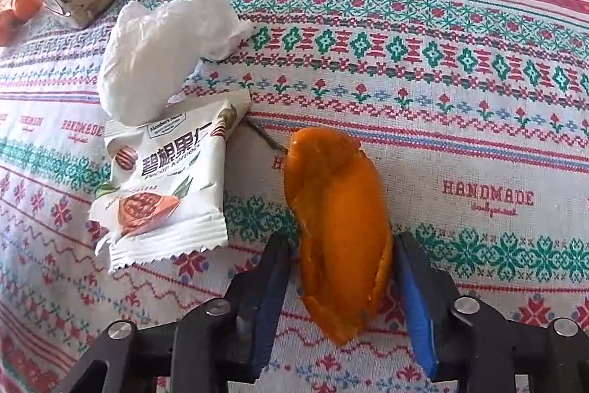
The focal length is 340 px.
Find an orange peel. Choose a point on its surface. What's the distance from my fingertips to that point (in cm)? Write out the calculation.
Where the fingertips would meet: at (345, 250), depth ≈ 12.9 cm
Orange peel: at (341, 211), depth ≈ 11.0 cm
Ahead = object depth - fingertip depth = 11.0 - 12.9 = -1.9 cm
Right of the fingertips ≈ -0.2 cm
Down from the fingertips ≈ -1.9 cm
Distance = √(ahead² + right² + down²) = √((-1.9)² + (-0.2)² + (-1.9)²) = 2.7 cm
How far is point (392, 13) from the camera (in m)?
0.17
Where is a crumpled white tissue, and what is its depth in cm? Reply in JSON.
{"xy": [160, 57], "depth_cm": 12.9}
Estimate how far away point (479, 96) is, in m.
0.14
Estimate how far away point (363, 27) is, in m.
0.17
